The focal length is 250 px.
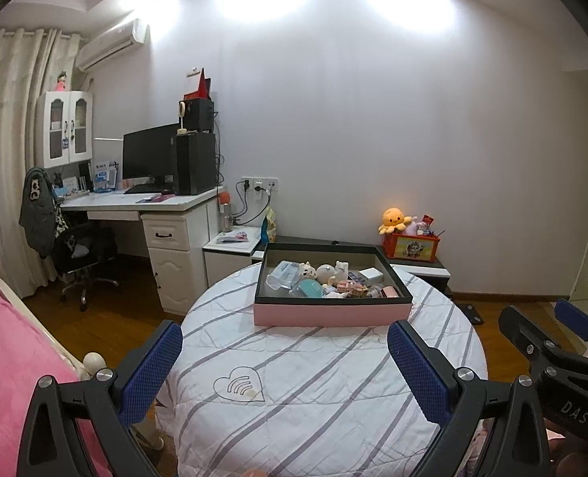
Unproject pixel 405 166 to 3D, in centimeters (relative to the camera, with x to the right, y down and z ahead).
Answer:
(71.8, -46.3, 143.3)

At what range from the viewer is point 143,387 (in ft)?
0.21

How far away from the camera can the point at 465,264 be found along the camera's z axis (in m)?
1.57

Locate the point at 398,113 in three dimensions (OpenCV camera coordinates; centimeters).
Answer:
(66.4, -79.2, 132.4)

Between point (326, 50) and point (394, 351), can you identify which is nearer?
point (394, 351)

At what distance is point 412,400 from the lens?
251 millimetres

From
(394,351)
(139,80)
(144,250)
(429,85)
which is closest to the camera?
(394,351)

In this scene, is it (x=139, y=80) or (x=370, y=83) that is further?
(x=139, y=80)

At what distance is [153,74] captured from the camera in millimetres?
1395

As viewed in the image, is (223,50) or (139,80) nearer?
(223,50)

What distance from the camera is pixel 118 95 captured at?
1468 millimetres

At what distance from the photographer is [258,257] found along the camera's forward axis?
1374mm

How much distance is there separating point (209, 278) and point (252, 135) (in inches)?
37.60

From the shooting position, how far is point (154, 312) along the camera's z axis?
4.600 ft

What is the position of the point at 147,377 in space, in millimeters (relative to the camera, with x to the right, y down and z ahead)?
(-52, 49, 67)

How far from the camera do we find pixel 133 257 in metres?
1.98

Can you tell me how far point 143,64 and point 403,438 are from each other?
2443 millimetres

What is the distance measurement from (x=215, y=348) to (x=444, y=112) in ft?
5.78

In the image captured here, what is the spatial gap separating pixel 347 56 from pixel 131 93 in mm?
1684

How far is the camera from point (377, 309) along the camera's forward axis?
15.70 inches

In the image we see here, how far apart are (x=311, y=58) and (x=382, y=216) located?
3.750 ft

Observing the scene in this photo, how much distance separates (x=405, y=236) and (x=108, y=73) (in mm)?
2790

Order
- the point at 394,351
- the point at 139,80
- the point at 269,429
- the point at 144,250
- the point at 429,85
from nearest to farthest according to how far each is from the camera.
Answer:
the point at 394,351
the point at 269,429
the point at 429,85
the point at 139,80
the point at 144,250
